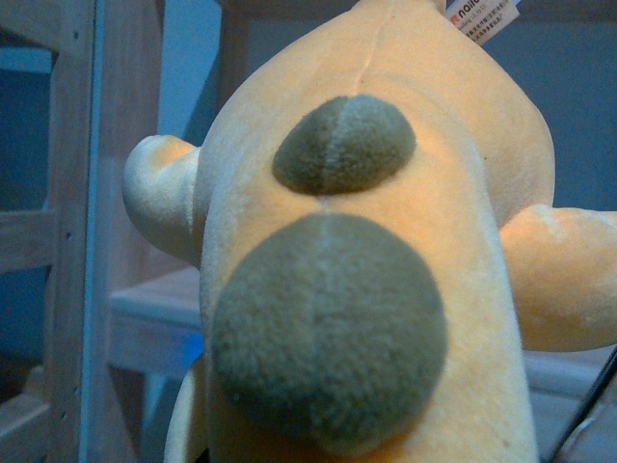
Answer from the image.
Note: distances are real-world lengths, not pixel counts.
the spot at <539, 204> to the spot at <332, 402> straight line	8.8 centimeters.
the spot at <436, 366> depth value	6.5 centimeters.
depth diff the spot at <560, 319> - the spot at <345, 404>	3.7 centimeters.
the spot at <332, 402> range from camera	6.0 centimeters.
